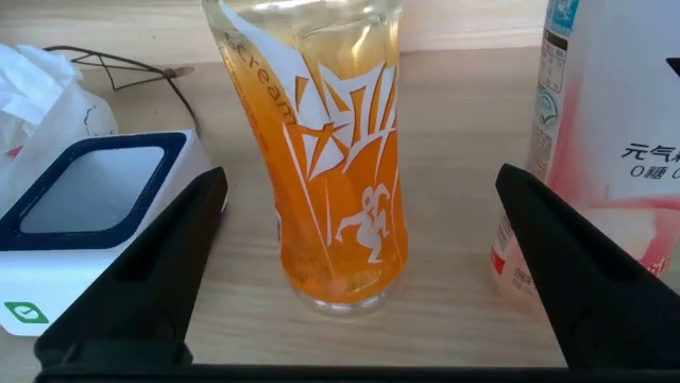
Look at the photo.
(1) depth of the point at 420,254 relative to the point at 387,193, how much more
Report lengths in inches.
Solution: about 1.9 in
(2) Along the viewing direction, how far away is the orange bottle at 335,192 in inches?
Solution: about 5.4 in
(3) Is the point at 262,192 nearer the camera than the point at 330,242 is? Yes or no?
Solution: no
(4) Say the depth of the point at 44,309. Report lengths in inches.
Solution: about 7.1 in
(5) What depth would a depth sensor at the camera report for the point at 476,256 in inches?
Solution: about 7.6 in
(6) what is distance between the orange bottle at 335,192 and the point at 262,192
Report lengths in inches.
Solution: about 5.7 in
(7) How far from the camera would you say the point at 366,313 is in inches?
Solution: about 6.8 in
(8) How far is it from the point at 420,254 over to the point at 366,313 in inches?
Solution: about 1.9 in
